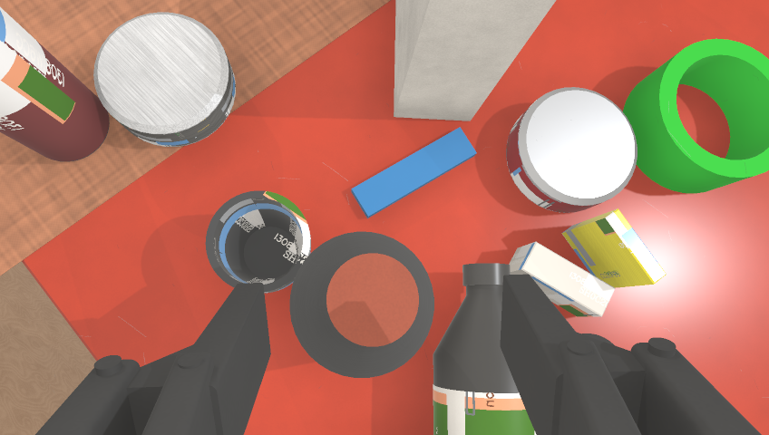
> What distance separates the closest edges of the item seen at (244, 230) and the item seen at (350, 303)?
0.2 inches
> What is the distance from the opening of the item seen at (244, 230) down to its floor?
2.3 inches
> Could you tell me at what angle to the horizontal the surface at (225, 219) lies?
88 deg
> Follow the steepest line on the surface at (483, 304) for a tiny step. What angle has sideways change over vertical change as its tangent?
53 deg
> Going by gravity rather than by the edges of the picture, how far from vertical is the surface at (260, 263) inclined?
90 deg
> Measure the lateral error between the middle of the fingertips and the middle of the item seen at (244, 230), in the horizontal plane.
2.8 inches
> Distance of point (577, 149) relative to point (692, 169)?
3.1 inches
